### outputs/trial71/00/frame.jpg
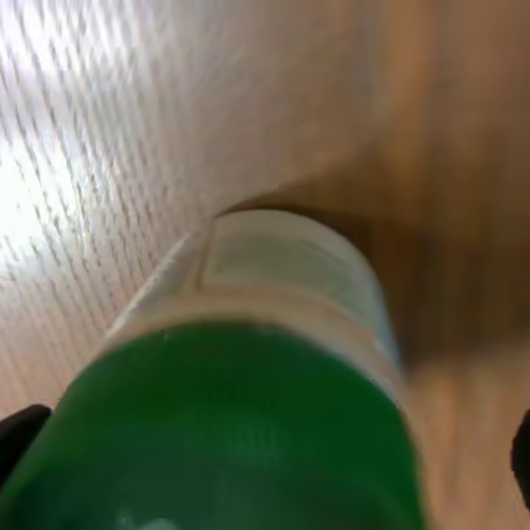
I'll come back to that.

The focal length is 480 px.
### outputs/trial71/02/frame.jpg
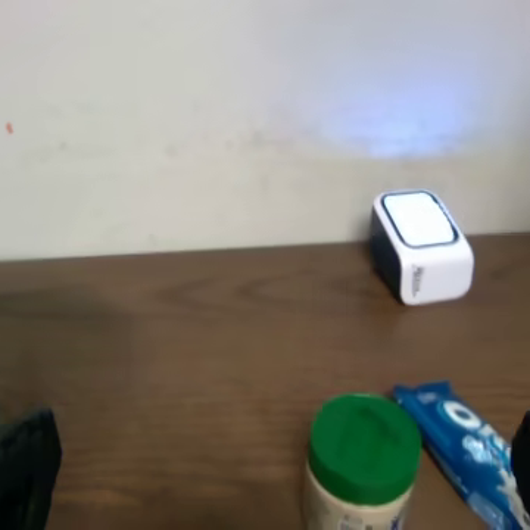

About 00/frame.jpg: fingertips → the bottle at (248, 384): 3.2 centimetres
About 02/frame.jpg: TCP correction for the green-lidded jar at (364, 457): right: 4.8 centimetres / down: 14.7 centimetres
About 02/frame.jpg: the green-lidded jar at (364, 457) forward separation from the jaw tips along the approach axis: 12.7 centimetres
